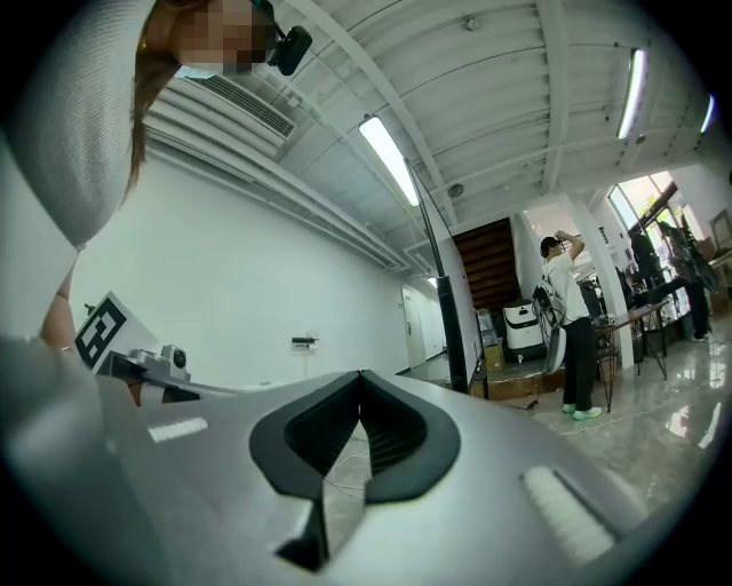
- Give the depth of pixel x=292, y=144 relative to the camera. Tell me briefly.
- The depth of pixel x=292, y=144 is 134.2 cm.
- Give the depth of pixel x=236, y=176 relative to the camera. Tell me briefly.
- The depth of pixel x=236, y=176 is 137.2 cm.
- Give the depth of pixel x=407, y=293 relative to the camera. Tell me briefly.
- The depth of pixel x=407, y=293 is 415.7 cm.
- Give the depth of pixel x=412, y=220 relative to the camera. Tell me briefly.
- The depth of pixel x=412, y=220 is 263.1 cm.
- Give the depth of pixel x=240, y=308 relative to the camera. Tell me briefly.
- The depth of pixel x=240, y=308 is 125.4 cm.
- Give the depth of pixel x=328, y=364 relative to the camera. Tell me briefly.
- The depth of pixel x=328, y=364 is 180.3 cm.
